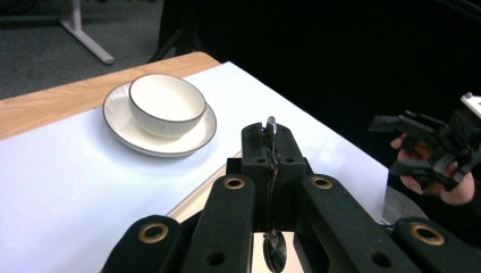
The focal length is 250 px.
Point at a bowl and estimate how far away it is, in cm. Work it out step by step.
Location: (167, 104)
Edge pixels: (129, 105), (205, 105)
Size in pixels = 205 − 129 = 76 px
True size ≈ 11.4 cm
Depth = focal length × true size ÷ size in pixels = 250 × 11.4 ÷ 76 = 37.5 cm
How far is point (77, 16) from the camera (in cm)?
154.7
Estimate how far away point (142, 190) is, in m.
0.33
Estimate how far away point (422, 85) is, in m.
0.87
